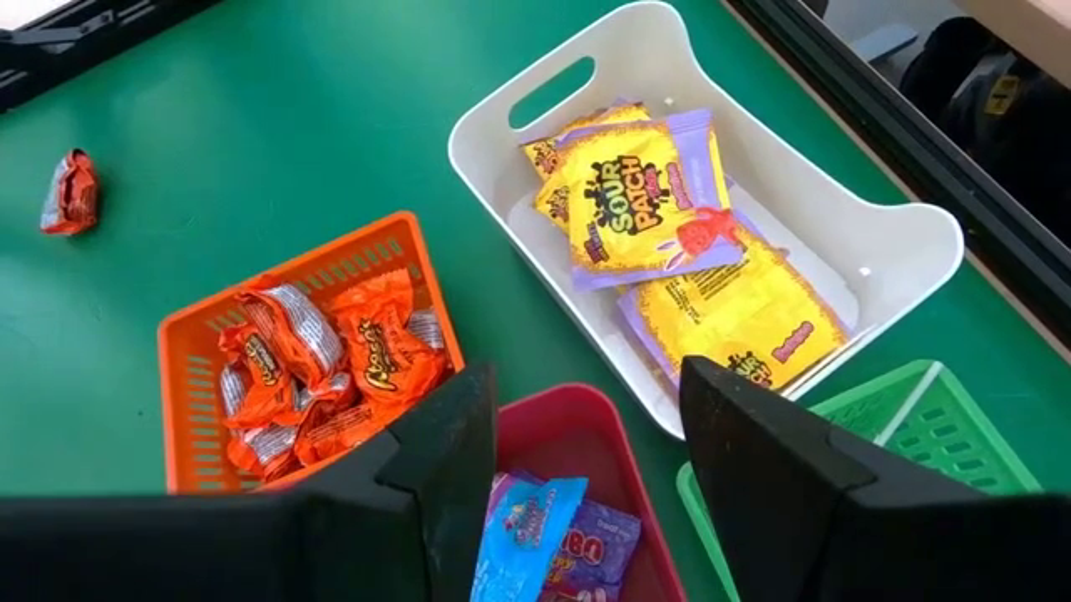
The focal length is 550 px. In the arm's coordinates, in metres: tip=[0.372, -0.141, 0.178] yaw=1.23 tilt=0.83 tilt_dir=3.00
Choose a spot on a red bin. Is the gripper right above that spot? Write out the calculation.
Red bin: at (561, 438)
Where the gripper would land: (626, 478)
Offset right in the image ≈ -0.034 m
Offset up in the image ≈ 0.026 m
Image right, in the arm's axes = (cos(yaw), sin(yaw)) = (cos(1.23), sin(1.23)) = (0.334, 0.942)
Image up, in the arm's axes = (-sin(yaw), cos(yaw)) = (-0.942, 0.334)
Move = offset right × image right + offset up × image up = -0.034 × (0.334, 0.942) + 0.026 × (-0.942, 0.334) = (-0.036, -0.023) m
New position = tip + move = (0.372, -0.141) + (-0.036, -0.023) = (0.336, -0.164) m
Length of the move = √((-0.036)² + (-0.023)²) = 0.043 m
Lined up (within 0.02 m)? 0.043 ≥ 0.02, so no
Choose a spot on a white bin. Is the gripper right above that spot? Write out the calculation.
White bin: at (871, 234)
Where the gripper would land: (626, 478)
Offset right in the image ≈ 0.113 m
Offset up in the image ≈ 0.097 m
Image right, in the arm's axes = (cos(yaw), sin(yaw)) = (cos(1.23), sin(1.23)) = (0.334, 0.942)
Image up, in the arm's axes = (-sin(yaw), cos(yaw)) = (-0.942, 0.334)
Move = offset right × image right + offset up × image up = 0.113 × (0.334, 0.942) + 0.097 × (-0.942, 0.334) = (-0.054, 0.139) m
New position = tip + move = (0.372, -0.141) + (-0.054, 0.139) = (0.318, -0.002) m
Length of the move = √((-0.054)² + 0.139²) = 0.149 m
Lined up (within 0.02 m)? 0.149 ≥ 0.02, so no
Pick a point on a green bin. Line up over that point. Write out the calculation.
Green bin: at (914, 438)
Where the gripper would land: (626, 478)
Offset right in the image ≈ 0.122 m
Offset up in the image ≈ 0.017 m
Image right, in the arm's axes = (cos(yaw), sin(yaw)) = (cos(1.23), sin(1.23)) = (0.334, 0.942)
Image up, in the arm's axes = (-sin(yaw), cos(yaw)) = (-0.942, 0.334)
Move = offset right × image right + offset up × image up = 0.122 × (0.334, 0.942) + 0.017 × (-0.942, 0.334) = (0.025, 0.121) m
New position = tip + move = (0.372, -0.141) + (0.025, 0.121) = (0.397, -0.020) m
Length of the move = √(0.025² + 0.121²) = 0.124 m
Lined up already (within 0.02 m)? 0.124 ≥ 0.02, so no
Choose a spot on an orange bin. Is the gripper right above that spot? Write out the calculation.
Orange bin: at (203, 326)
Where the gripper would land: (626, 478)
Offset right in the image ≈ -0.224 m
Offset up in the image ≈ 0.086 m
Image right, in the arm's axes = (cos(yaw), sin(yaw)) = (cos(1.23), sin(1.23)) = (0.334, 0.942)
Image up, in the arm's axes = (-sin(yaw), cos(yaw)) = (-0.942, 0.334)
Move = offset right × image right + offset up × image up = -0.224 × (0.334, 0.942) + 0.086 × (-0.942, 0.334) = (-0.156, -0.182) m
New position = tip + move = (0.372, -0.141) + (-0.156, -0.182) = (0.216, -0.323) m
Length of the move = √((-0.156)² + (-0.182)²) = 0.240 m
Lined up (within 0.02 m)? 0.240 ≥ 0.02, so no
